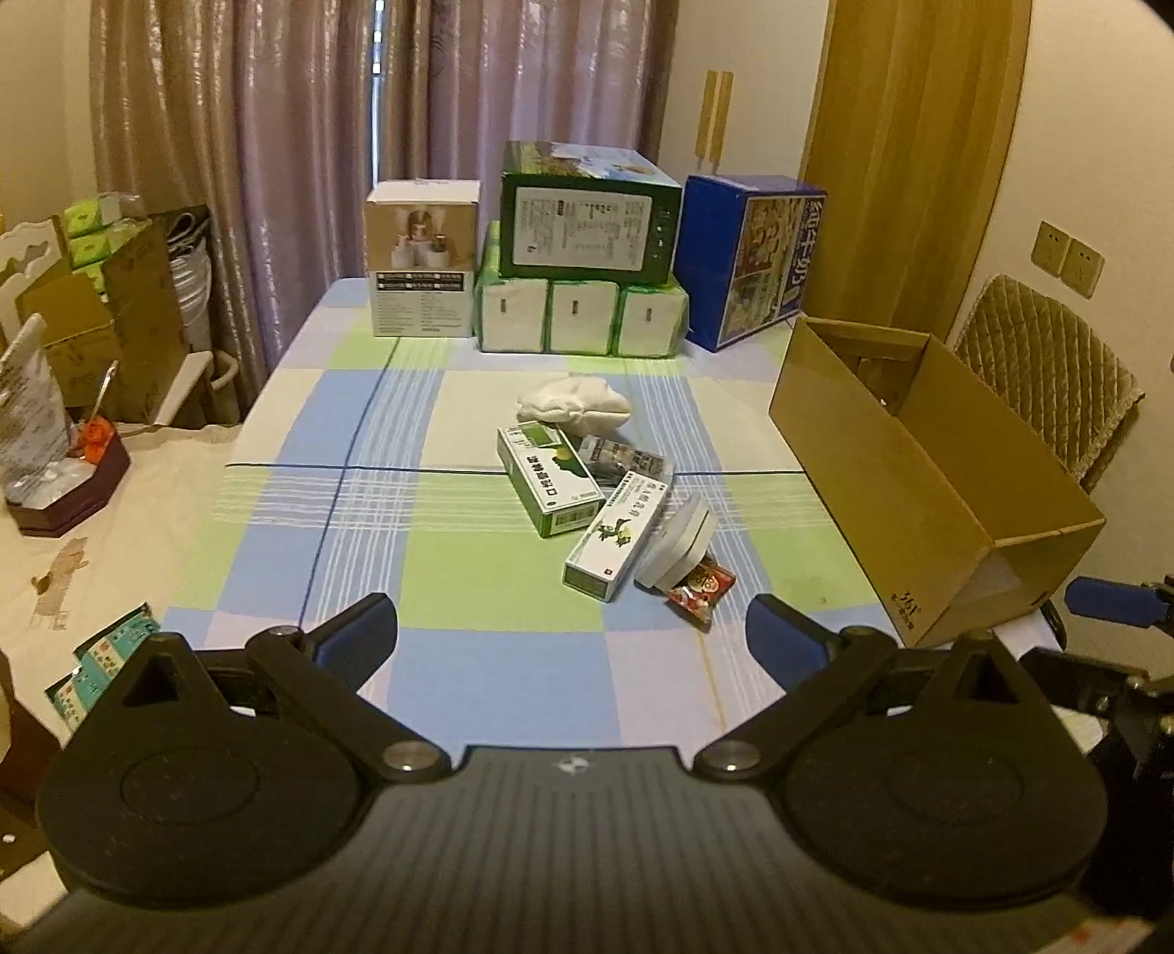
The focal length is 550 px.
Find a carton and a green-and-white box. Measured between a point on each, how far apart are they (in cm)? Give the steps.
Carton: at (422, 223), depth ≈ 56.9 cm
Green-and-white box: at (552, 481), depth ≈ 45.0 cm
Difference in the image plane ≈ 33.0 cm
Depth difference = 56.9 − 45.0 = 11.9 cm
Total distance = √(difference in the image plane² + depth difference²) = √(33.0² + 11.9²) = 35.1 cm
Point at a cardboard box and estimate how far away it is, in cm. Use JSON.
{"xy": [960, 514], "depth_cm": 31.6}
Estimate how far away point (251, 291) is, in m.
1.45
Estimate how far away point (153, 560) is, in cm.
65.4
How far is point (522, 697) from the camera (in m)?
0.33
